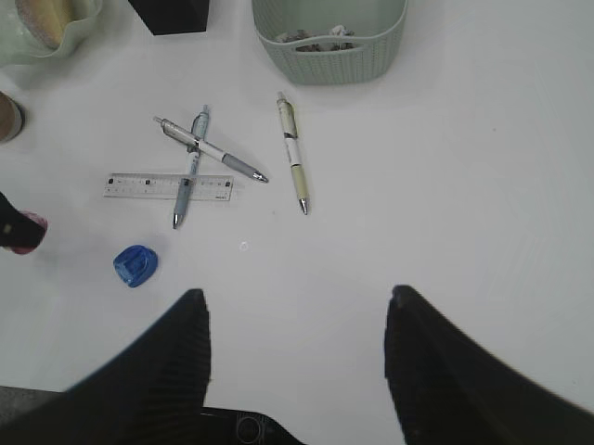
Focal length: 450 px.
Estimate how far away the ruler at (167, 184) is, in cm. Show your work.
Physical span ≈ 2.8 cm
Opposite edges: (167, 198), (168, 174)
Apparent span = √((168 - 167)² + (198 - 174)²) = 24 px
Distance from the camera = focal length · physical span / apparent span = 450 · 2.8 / 24 = 52.5 cm
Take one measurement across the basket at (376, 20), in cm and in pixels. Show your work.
Physical span ≈ 13.3 cm
Opposite edges: (262, 42), (399, 42)
Apparent span = 399 - 262 = 137 px
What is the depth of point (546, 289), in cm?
41.2
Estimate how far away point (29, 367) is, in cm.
48.5
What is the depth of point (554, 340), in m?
0.399
